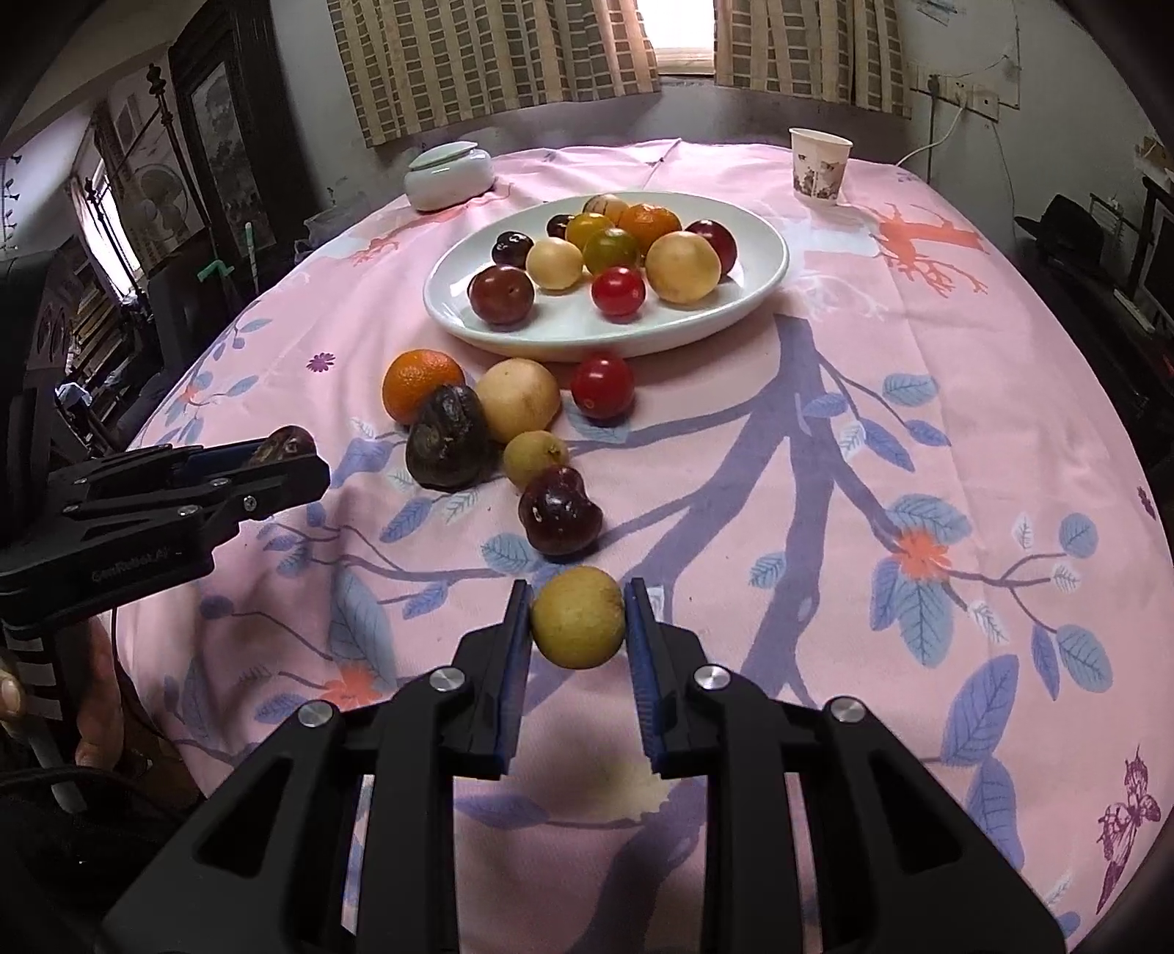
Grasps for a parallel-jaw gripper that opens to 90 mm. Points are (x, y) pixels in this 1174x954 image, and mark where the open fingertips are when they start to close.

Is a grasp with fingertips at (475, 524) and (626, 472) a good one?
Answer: Yes

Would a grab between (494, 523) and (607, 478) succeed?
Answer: Yes

